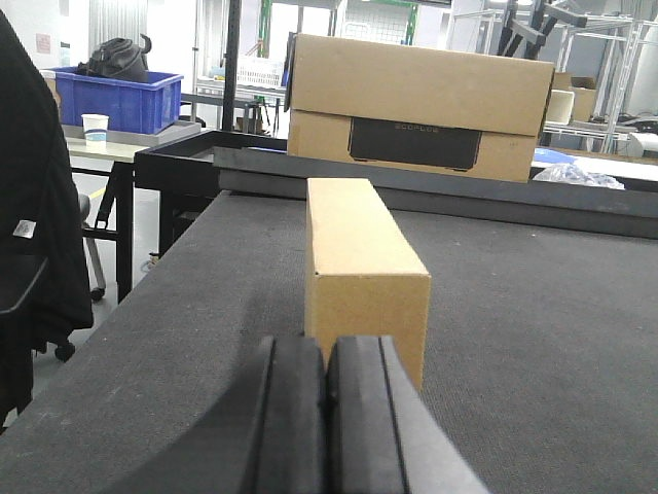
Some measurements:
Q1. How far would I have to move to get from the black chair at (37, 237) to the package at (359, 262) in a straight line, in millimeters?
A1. They're about 870 mm apart.

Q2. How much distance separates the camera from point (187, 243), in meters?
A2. The depth is 0.691 m.

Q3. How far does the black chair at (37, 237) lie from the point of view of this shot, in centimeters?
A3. 93.1 cm, roughly.

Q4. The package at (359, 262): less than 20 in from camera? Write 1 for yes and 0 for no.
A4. 1

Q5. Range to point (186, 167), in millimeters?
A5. The depth is 1361 mm.

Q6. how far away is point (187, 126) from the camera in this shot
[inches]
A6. I'd estimate 71.9 in.

